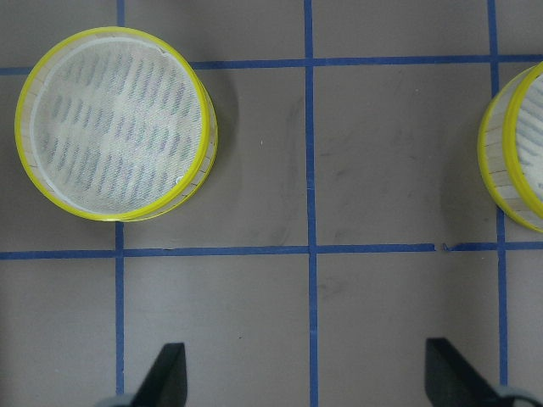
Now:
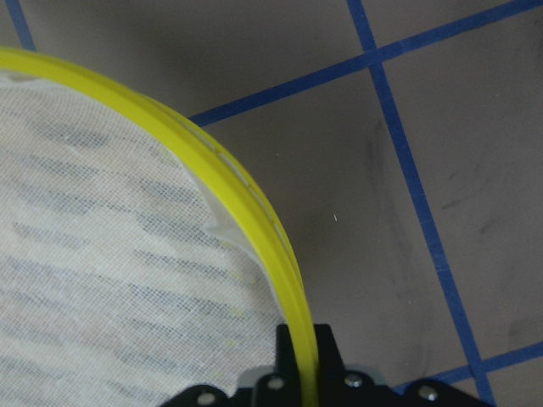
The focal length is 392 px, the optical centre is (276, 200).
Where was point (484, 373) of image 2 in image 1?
[316, 253]
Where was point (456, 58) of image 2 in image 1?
[353, 77]
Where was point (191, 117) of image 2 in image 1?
[199, 61]
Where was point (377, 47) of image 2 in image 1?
[313, 57]
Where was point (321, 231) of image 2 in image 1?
[251, 147]
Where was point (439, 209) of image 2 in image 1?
[318, 155]
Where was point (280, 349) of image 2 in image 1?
on the gripper
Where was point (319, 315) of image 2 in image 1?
[235, 193]
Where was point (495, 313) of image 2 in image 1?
[331, 221]
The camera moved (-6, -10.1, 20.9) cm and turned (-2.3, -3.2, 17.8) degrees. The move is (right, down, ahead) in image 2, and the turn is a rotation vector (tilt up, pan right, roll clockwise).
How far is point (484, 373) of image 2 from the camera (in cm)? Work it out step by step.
In image 1: (316, 253)
Lens distortion: small
Corrected for the turn = (316, 253) rotated by (2.3, 3.2, -17.8) degrees = (350, 219)
Disparity in y = 219 - 373 = -154 px
Pixels from centre = 219 - 200 = 19 px
Depth = (focal length × move down - pixels from centre × move ahead) / disparity = (392 × (-10.1) - 19 × 20.9) / (-154) = (-3959.2 - 397.1) / (-154) = -4356.3 / (-154) = 28.3 cm
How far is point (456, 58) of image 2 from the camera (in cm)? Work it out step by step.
In image 1: (353, 77)
Lens distortion: small
Corrected for the turn = (353, 77) rotated by (2.3, 3.2, -17.8) degrees = (332, 37)
Disparity in x = 332 - 456 = -124 px
Pixels from centre = 332 - 276 = 56 px
Depth = (focal length × move right - pixels from centre × move ahead) / disparity = (392 × (-6) - 56 × 20.9) / (-124) = (-2352 - 1170.4) / (-124) = -3522.4 / (-124) = 28.4 cm
